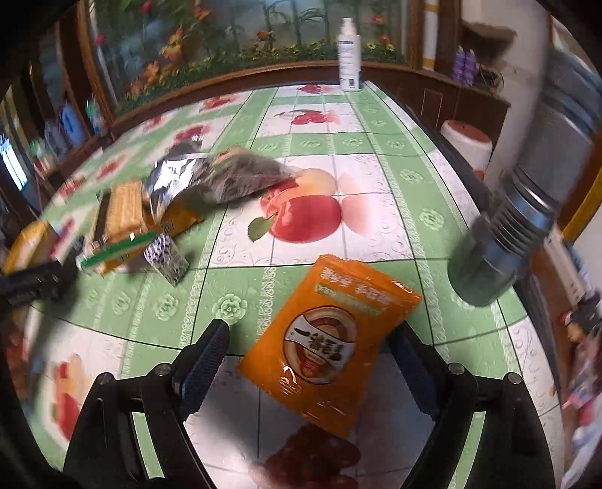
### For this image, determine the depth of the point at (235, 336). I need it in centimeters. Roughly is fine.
approx. 12 centimeters

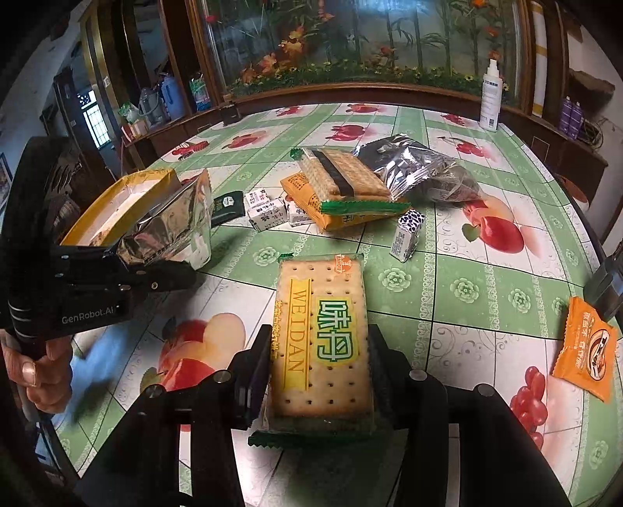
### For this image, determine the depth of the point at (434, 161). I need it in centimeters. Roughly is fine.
approx. 16 centimeters

